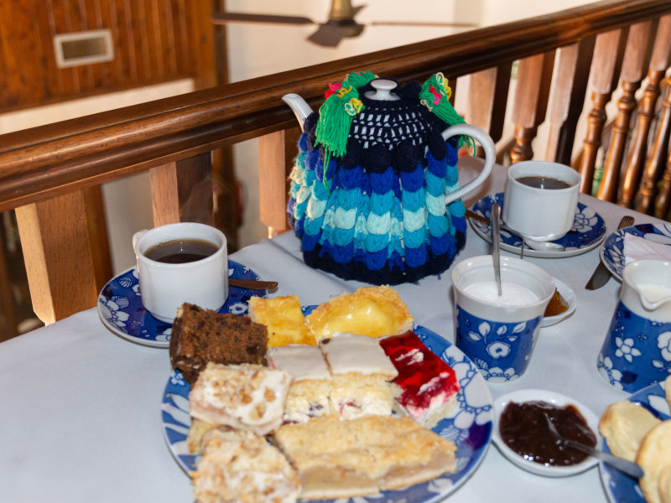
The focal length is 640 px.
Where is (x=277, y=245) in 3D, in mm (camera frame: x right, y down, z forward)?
(-102, -11, 1120)

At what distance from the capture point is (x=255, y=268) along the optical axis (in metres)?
1.05

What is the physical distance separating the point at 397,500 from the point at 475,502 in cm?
11

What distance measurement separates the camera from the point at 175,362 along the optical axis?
716 mm

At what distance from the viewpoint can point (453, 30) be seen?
12.3 feet

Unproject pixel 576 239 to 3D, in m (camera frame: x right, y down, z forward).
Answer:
(0.41, -0.02, 1.09)

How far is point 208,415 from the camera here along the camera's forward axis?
643 mm

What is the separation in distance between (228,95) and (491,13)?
2.95m

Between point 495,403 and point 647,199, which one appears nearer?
point 495,403

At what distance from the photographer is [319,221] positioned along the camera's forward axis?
97 centimetres

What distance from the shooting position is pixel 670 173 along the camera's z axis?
90.1 inches

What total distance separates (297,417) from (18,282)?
14.4ft

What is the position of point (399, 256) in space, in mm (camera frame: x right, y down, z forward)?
(96, 7, 954)

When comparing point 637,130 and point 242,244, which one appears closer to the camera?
point 637,130

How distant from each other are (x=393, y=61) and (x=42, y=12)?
128 inches

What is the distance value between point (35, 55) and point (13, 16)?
253 millimetres

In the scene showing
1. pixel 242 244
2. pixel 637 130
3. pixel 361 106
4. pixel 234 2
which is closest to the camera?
pixel 361 106

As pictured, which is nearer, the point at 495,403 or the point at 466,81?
the point at 495,403

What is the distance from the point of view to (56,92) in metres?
4.05

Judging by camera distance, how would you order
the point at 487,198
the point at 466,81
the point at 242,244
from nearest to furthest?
the point at 487,198 → the point at 466,81 → the point at 242,244

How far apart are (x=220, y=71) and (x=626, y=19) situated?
359 centimetres

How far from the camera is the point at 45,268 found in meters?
1.02

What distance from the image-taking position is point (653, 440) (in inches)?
23.7
